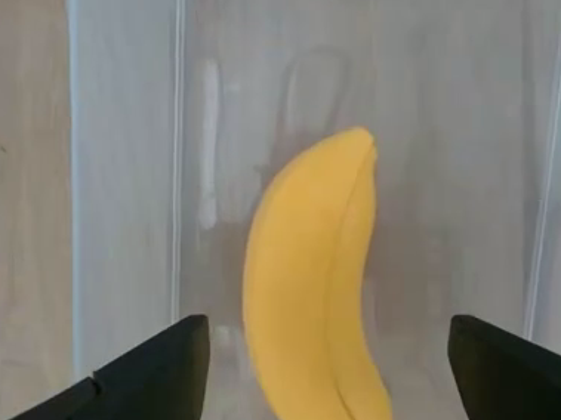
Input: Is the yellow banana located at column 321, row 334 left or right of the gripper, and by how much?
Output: 0.002 m to the left
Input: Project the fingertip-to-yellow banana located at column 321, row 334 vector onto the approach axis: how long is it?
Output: 0.006 m
